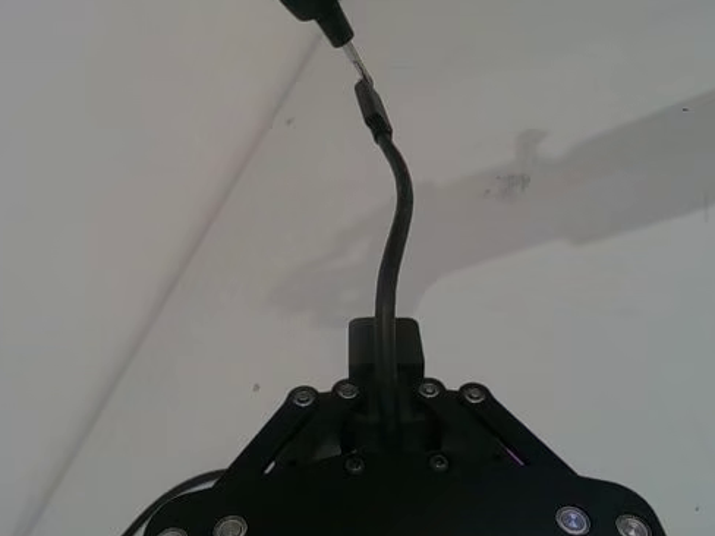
What is the direct line distance between the surface at (43, 402) and the surface at (27, 522)?
approx 0.085 m
What is the direct line distance between the surface at (98, 321) and the surface at (95, 372)?
approx 0.041 m
What is the direct line distance between the surface at (2, 208) and the surface at (141, 273)?
approx 0.115 m
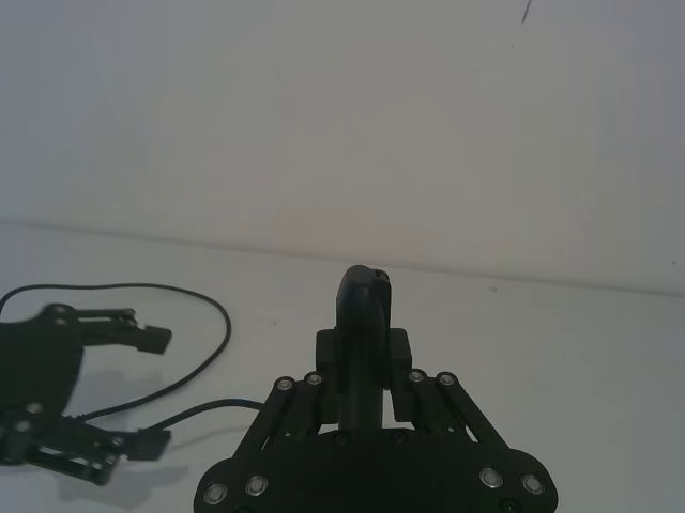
What is the direct line distance between the surface at (459, 274) and the surface at (531, 179)?
approx 0.149 m
What is the direct line distance between the surface at (186, 327) and the surface at (645, 477)?
approx 0.423 m
What is the direct line distance between the surface at (47, 230) and the surface at (84, 131)?
approx 0.170 m
